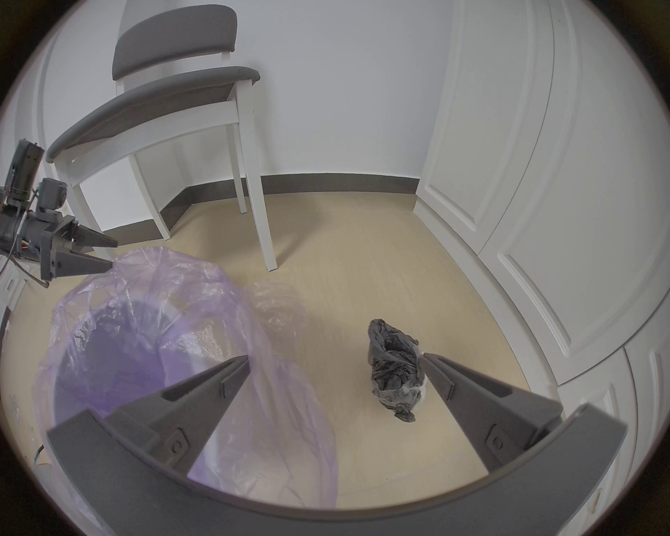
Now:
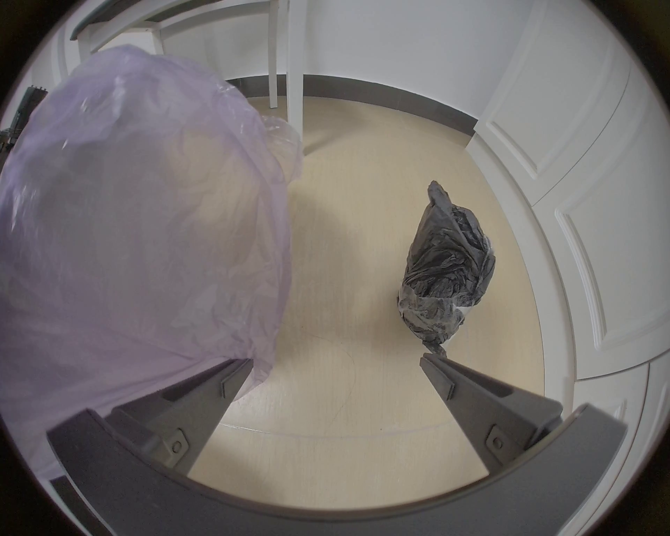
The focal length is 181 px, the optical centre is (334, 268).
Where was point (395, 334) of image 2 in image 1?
[379, 407]
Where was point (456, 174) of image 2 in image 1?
[408, 244]
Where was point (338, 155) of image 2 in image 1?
[306, 260]
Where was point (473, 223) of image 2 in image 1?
[403, 340]
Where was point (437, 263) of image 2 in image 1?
[387, 367]
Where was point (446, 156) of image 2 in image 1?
[396, 228]
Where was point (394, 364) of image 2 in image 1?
[384, 429]
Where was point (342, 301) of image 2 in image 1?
[333, 392]
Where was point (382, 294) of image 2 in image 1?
[362, 379]
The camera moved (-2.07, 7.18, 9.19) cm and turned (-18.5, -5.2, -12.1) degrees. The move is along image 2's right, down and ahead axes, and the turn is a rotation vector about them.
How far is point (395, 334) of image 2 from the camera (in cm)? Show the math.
Same point in image 1: (379, 407)
Lens distortion: too large to triangulate
Depth ~ 23.1 cm
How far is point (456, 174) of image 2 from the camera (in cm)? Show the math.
Same point in image 1: (408, 244)
Lens distortion: too large to triangulate
Depth ~ 42.8 cm
